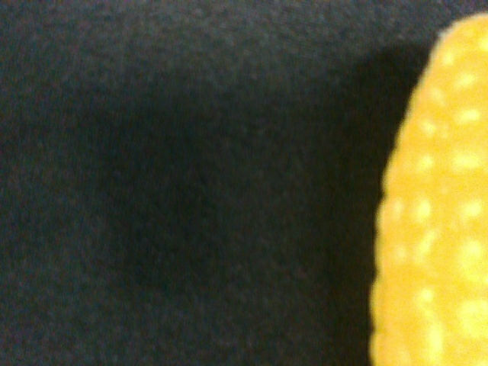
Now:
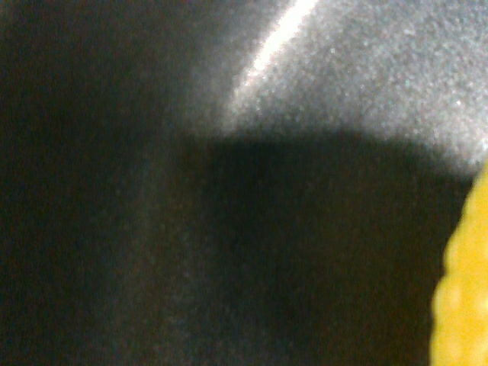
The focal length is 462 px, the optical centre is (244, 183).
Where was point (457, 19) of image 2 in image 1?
out of view
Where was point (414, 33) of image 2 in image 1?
out of view
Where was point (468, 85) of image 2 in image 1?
out of view
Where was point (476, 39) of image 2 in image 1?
out of view
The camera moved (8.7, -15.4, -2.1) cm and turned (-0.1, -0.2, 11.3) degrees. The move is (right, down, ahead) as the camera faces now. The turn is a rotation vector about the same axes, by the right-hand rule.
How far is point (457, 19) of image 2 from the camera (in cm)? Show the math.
Match in image 1: out of view, so can't triangulate
Depth by eye ≈ 8.0 cm
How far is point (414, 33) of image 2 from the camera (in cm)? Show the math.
Match in image 1: out of view, so can't triangulate
Depth by eye ≈ 8.1 cm
